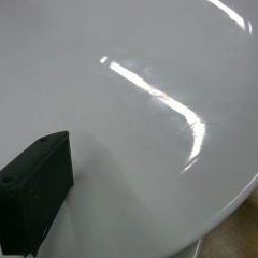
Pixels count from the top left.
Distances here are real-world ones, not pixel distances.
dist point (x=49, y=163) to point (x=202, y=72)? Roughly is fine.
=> 3 inches
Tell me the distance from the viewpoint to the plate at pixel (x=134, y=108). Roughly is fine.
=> 4 inches
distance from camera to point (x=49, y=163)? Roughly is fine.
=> 3 inches
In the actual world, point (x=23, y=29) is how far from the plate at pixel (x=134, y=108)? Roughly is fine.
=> 4 inches
